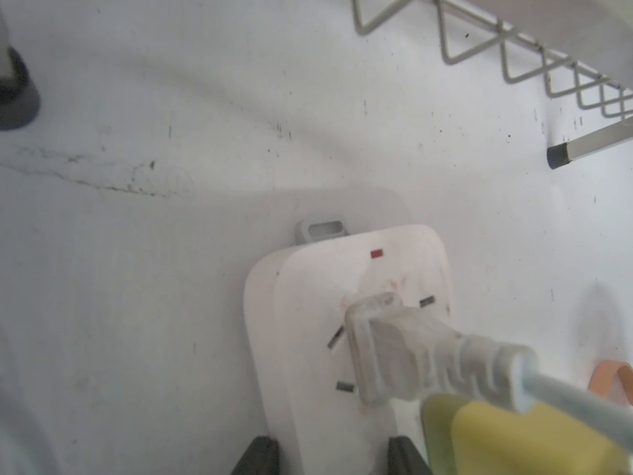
When you look at this picture and think about how far things are from the camera, which would you say is nearer, pixel 384,132 or pixel 565,468? -> pixel 565,468
Find the distance between pixel 555,361 and the camera. [centimeters] A rough figure will do. -> 24 cm
So how far away from us is pixel 290,226 in this picture in centimeters? A rough figure will do. -> 12 cm
In this image, which is closer: pixel 482,152 or pixel 594,284? -> pixel 482,152
What depth does the camera see pixel 264,425 at in centimeters? A rough figure will do. -> 11 cm
